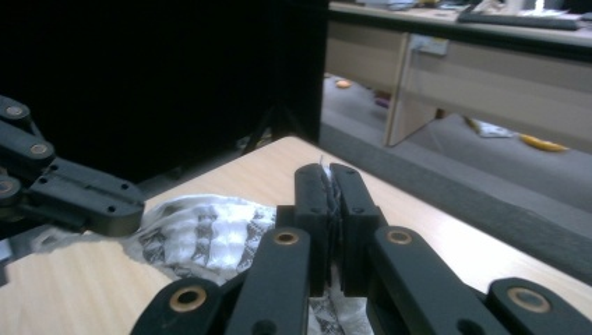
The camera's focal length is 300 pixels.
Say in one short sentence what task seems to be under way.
A robot with two arms seems to be handling a piece of patterned grey and white fabric on a table.
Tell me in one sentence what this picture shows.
Two black robot arms are working with a grey and white patterned fabric on a light wooden table, with a desk in the background.
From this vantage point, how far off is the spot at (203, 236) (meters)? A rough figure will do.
Close to 0.1 meters.
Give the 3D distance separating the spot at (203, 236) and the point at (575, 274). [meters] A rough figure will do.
Around 1.5 meters, point to point.
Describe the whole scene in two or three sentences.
A black gripper reaches over a light wooden table, its jaws closed on part of a grey and white patterned fabric, while another black robot arm comes in from the left near the fabric's other end. A dark black area fills the background on the left. On the right, a long desk stands behind a grey strip, with a few items on top of it and a yellow object on the floor beneath.
